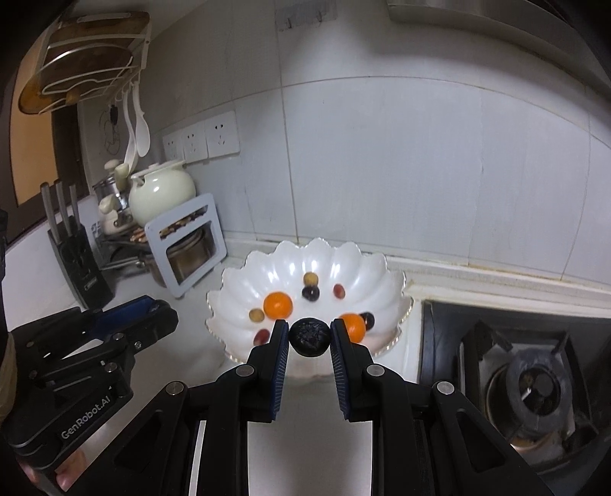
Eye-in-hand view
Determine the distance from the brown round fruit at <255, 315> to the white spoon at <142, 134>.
45.0 centimeters

